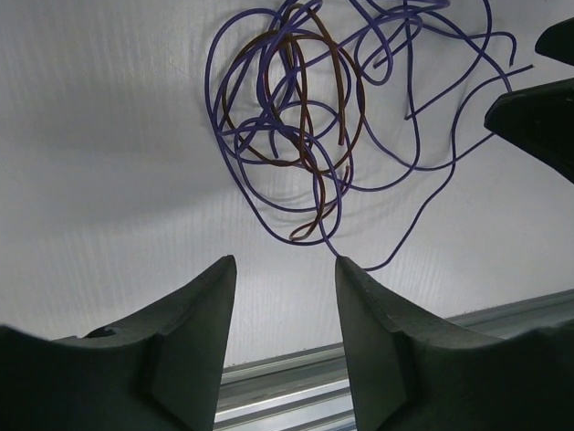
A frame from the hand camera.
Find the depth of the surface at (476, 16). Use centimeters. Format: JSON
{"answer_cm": 18.9}
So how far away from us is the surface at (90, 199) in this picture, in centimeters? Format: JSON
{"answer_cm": 15.9}
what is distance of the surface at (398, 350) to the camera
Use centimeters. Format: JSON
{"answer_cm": 6.5}
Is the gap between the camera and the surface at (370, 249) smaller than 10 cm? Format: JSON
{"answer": false}
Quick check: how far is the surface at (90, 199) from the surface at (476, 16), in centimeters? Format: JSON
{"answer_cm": 21.4}
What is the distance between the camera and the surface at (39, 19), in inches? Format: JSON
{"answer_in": 5.1}
